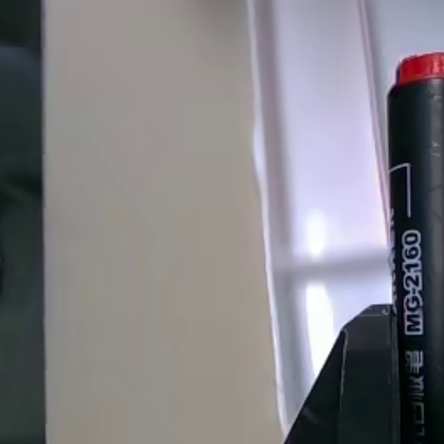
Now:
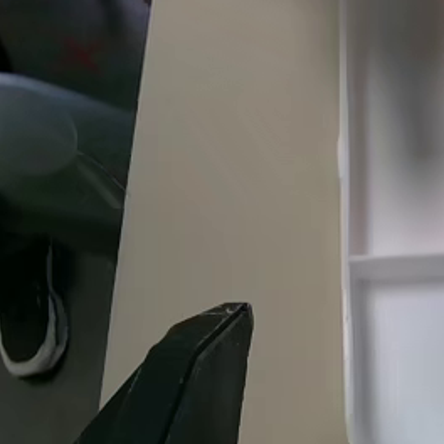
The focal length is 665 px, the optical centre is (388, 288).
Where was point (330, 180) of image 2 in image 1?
[250, 172]
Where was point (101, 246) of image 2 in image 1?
[25, 196]
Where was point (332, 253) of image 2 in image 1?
[257, 247]
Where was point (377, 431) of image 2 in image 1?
hidden
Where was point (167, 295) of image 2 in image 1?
[99, 297]
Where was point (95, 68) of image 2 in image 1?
out of view
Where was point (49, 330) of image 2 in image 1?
out of view
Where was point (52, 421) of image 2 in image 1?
out of view
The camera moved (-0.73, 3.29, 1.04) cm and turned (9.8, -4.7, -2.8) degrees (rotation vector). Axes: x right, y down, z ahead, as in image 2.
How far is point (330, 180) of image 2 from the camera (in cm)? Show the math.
In image 1: (250, 172)
Lens distortion: small
With the camera's turn undone = (250, 172) rotated by (-9.8, 4.7, 2.8) degrees = (311, 283)
Parallax in y = 283 − 180 = 103 px
Pixels from centre = 283 − 288 = -5 px
Depth = (focal length × move down − pixels from centre × move ahead) / parallax = (665 × 3.29 − (-5) × 1.04) / 103 = (2187.85 − (-5.2)) / 103 = 2193.05 / 103 = 21.3 cm
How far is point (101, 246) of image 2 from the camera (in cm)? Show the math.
In image 1: (25, 196)
Lens distortion: small
With the camera's turn undone = (25, 196) rotated by (-9.8, 4.7, 2.8) degrees = (98, 296)
Parallax in y = 296 − 246 = 50 px
Pixels from centre = 296 − 288 = 8 px
Depth = (focal length × move down − pixels from centre × move ahead) / parallax = (665 × 3.29 − 8 × 1.04) / 50 = (2187.85 − 8.32) / 50 = 2179.53 / 50 = 43.6 cm
